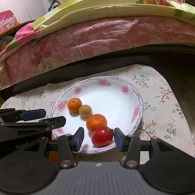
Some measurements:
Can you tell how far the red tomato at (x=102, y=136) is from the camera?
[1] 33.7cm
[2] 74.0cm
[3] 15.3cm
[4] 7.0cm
3
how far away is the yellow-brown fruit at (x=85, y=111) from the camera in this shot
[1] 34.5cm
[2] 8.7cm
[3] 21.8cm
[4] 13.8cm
3
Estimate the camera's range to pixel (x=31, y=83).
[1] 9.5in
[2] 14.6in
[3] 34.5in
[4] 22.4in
2
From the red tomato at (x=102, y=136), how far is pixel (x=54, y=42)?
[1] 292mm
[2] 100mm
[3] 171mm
1
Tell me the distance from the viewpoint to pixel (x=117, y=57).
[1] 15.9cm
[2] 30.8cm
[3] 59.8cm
2
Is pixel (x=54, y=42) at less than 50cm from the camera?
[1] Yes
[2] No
1
